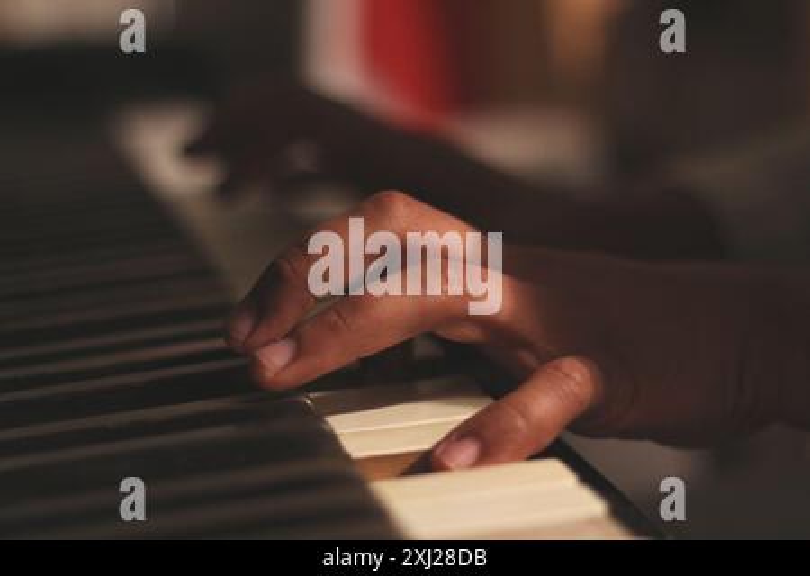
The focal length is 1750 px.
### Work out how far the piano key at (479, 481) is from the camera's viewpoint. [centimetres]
It's about 40.4 centimetres away.

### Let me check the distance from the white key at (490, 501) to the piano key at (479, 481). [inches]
I'd say 0.4 inches.

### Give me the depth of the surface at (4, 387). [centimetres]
47.2 centimetres, roughly.

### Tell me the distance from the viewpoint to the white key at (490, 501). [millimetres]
I'd estimate 396 millimetres.

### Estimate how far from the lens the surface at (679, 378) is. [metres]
0.474 metres from the camera.

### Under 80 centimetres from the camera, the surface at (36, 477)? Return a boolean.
True

